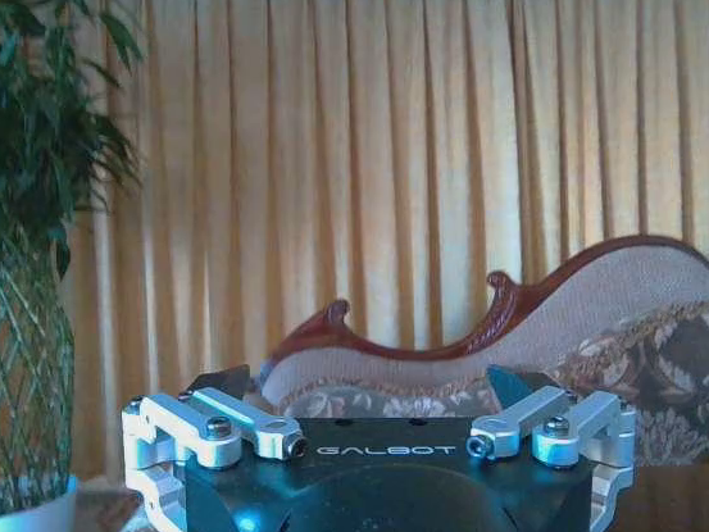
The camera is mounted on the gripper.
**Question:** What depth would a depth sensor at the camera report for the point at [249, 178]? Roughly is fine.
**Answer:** 2.2 m

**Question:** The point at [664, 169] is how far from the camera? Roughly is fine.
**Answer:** 2.3 m

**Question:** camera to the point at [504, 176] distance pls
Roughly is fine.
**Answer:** 2.2 m

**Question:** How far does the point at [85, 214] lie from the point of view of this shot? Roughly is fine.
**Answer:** 2.2 m

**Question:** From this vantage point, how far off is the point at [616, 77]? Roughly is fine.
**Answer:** 2.3 m

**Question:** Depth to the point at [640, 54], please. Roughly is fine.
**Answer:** 2.3 m

